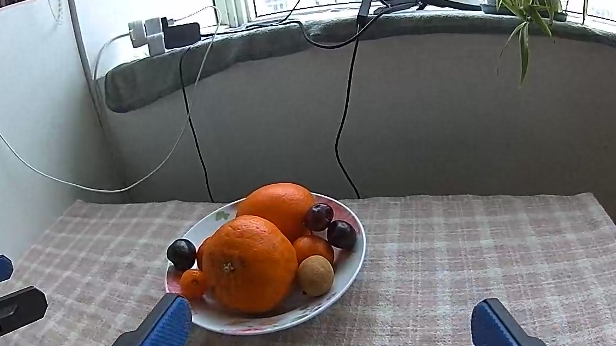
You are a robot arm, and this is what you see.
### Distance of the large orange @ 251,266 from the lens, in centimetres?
Somewhere near 22.4 centimetres.

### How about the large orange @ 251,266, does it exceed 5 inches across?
nope

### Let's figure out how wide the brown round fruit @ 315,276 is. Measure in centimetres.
Around 2.6 centimetres across.

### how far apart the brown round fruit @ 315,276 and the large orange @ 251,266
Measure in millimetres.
approx 46 millimetres

